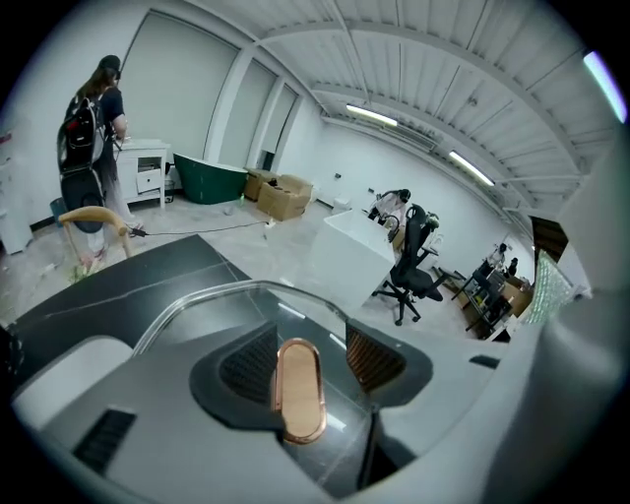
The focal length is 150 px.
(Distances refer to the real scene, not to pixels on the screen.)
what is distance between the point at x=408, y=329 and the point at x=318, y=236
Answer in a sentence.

The 3D distance between the point at x=408, y=329 and the point at x=318, y=236 comes to 1.4 metres.

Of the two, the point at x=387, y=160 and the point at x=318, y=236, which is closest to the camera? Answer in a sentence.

Between the point at x=387, y=160 and the point at x=318, y=236, the one that comes first in depth is the point at x=318, y=236.

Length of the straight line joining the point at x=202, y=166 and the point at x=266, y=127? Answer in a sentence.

The distance from the point at x=202, y=166 to the point at x=266, y=127 is 1.9 metres.

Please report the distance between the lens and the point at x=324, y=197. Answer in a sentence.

The point at x=324, y=197 sits 4.9 metres from the camera.

